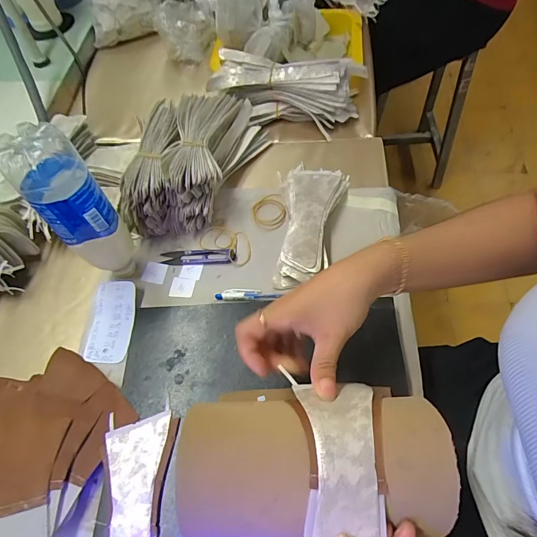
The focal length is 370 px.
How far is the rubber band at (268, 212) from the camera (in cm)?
53.1
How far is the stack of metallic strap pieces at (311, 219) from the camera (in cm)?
49.8
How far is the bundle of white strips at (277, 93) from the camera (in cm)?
59.7
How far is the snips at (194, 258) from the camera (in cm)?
49.8
